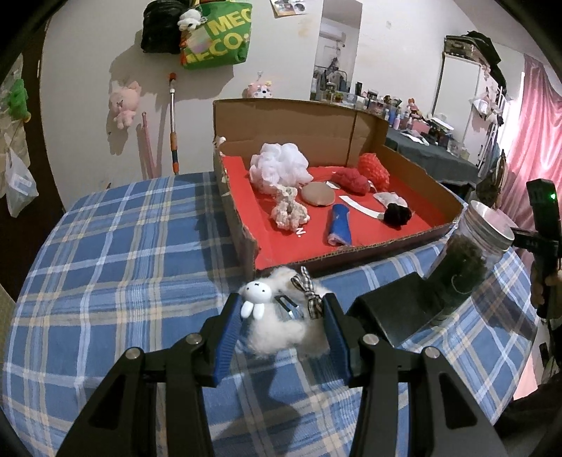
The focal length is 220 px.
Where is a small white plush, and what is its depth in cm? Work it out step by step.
Position in the image: (256, 292)
Edges: (244, 299), (270, 301)
Size in pixels = sqrt((270 - 244)^2 + (301 - 299)^2) = 26 px
Physical size ≈ 1.4 cm
Distance from the camera = focal length * physical size / size in pixels = 220 * 1.4 / 26 = 11.8 cm
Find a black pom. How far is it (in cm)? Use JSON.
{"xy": [397, 214], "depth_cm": 28.9}
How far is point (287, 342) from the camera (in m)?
0.104
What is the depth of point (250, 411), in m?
0.116
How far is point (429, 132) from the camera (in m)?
1.195
